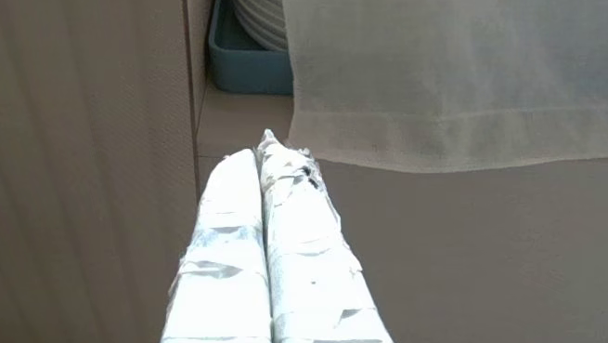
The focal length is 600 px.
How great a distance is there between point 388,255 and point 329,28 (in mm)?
208

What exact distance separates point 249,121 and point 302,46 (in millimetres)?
70

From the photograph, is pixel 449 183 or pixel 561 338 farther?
pixel 561 338

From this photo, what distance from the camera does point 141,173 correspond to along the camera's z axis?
17.67 inches

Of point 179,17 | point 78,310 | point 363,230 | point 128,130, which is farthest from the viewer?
point 78,310

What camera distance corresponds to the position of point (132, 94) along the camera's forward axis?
1.297 feet

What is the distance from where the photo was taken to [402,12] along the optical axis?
0.415m

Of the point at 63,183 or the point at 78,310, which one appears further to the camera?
the point at 78,310

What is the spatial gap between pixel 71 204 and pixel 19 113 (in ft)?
0.320

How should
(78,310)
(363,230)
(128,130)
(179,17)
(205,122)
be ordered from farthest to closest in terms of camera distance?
(78,310), (363,230), (205,122), (128,130), (179,17)

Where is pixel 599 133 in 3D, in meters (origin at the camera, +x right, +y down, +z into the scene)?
(0.208, -0.026, 0.465)

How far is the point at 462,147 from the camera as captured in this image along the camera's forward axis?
0.443 m

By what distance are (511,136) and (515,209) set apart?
2.80 inches

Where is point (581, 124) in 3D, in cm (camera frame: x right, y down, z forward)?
(19.6, -3.3, 46.4)

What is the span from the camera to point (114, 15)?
35.3 cm

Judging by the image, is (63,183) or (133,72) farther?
(63,183)

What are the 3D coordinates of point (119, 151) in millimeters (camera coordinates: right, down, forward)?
(-139, -15, 432)

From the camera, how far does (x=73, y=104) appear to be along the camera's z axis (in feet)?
1.321

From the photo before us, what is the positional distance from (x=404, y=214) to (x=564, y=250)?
0.461 ft

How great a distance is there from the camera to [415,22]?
41.6 cm

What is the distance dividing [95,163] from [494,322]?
1.357ft

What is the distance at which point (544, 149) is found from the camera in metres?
0.453

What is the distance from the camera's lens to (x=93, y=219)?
1.603 ft
